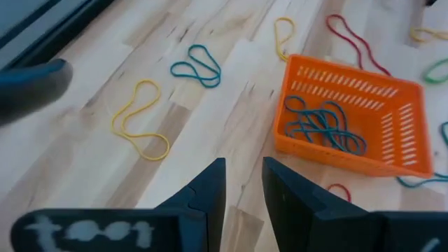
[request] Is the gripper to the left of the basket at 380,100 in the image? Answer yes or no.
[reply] yes
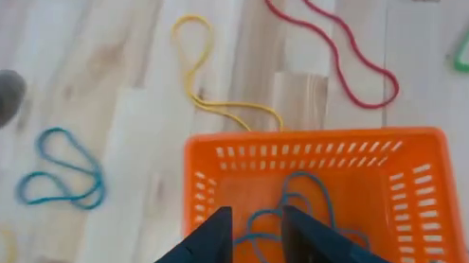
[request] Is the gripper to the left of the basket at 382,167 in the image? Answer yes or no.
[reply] yes
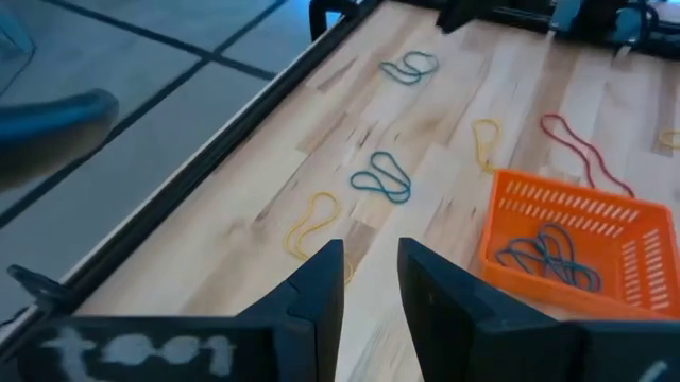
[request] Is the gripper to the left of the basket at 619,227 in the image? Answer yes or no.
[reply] yes
